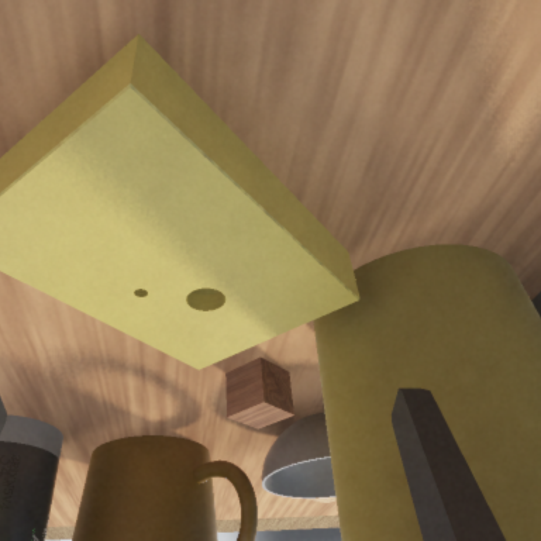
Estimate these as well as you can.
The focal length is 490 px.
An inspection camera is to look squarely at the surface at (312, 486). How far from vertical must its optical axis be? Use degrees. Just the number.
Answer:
79
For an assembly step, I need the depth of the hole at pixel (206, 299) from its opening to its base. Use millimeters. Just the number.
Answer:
7
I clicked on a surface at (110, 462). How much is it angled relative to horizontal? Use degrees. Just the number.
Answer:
85
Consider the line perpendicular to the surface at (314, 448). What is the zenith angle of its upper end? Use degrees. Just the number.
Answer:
81
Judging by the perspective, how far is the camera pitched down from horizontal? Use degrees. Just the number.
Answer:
38
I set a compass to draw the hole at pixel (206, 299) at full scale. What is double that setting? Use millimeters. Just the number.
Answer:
13
